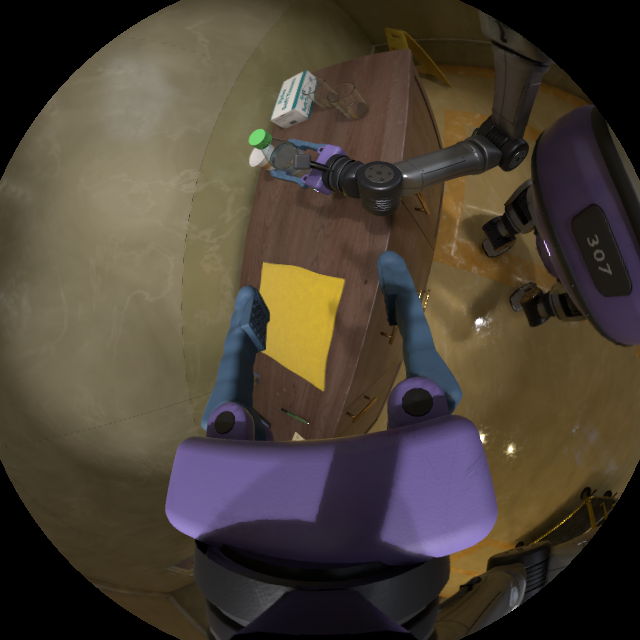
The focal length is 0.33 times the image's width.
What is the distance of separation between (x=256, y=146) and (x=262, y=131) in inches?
1.10

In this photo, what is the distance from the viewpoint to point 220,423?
2.47 inches

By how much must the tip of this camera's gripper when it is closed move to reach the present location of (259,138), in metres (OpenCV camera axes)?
(-0.094, -0.262, 0.098)

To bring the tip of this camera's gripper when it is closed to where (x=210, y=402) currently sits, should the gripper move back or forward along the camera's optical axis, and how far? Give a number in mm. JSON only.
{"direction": "back", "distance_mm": 60}

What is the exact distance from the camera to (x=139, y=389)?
52.3 cm

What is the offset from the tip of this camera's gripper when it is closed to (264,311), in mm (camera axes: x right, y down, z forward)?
(-37, 16, 3)

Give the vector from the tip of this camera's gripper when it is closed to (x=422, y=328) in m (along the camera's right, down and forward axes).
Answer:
(0.040, 0.025, -0.060)

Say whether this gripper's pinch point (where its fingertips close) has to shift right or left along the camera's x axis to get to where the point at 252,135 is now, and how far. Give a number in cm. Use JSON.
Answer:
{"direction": "left", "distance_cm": 10.8}

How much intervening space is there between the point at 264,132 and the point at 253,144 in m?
0.03

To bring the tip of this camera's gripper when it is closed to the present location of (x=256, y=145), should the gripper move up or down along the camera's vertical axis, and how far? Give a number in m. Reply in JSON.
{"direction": "up", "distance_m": 0.254}

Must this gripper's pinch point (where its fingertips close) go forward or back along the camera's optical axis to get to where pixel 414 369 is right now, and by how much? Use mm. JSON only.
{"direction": "back", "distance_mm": 70}

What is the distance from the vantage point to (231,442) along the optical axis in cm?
4.7

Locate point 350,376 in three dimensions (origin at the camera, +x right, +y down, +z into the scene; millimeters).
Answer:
(75, 139, 501)

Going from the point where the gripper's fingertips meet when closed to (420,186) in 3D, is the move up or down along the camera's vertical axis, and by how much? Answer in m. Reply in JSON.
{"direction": "up", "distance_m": 0.183}

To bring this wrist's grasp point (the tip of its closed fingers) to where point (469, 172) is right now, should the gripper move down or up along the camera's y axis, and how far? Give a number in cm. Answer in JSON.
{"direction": "up", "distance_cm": 23.5}

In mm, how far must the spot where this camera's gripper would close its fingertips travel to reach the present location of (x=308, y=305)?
414

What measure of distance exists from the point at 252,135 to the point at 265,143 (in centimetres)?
2.9

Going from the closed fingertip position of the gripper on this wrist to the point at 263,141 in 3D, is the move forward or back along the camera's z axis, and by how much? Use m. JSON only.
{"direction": "forward", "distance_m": 0.103}

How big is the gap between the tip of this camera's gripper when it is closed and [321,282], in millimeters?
385

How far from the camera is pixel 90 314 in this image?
0.34 meters
